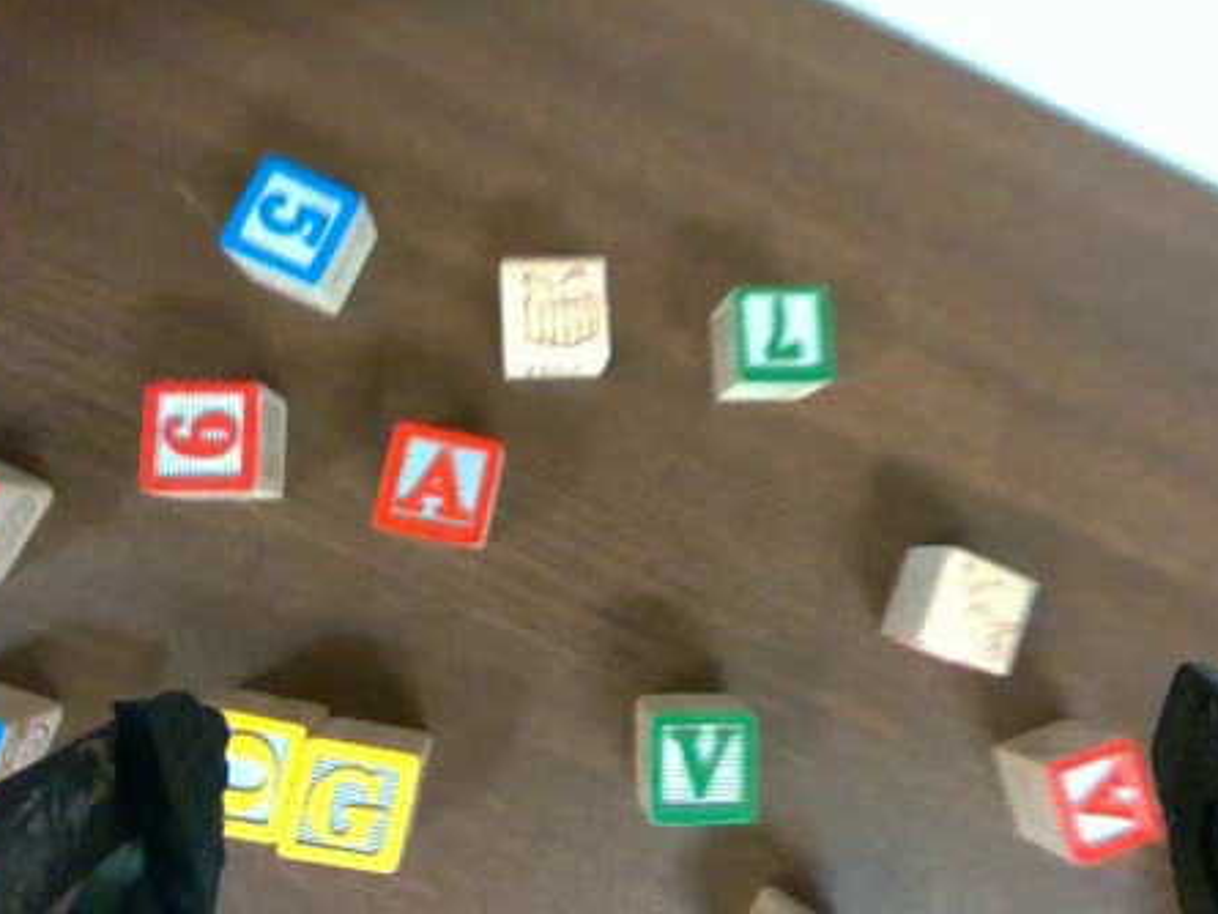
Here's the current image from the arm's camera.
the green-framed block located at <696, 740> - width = 3 cm
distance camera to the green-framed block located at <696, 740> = 26 cm
